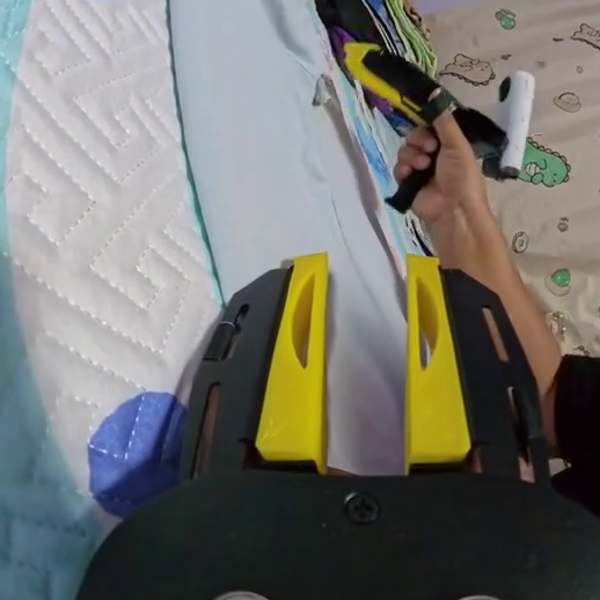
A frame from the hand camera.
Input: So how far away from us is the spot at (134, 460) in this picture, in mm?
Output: Roughly 112 mm
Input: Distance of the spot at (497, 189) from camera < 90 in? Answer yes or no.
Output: Yes
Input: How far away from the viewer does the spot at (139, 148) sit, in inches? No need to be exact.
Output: Roughly 6 in
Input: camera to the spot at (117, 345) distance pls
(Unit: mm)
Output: Roughly 121 mm
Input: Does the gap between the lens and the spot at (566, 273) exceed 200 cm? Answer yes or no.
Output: No
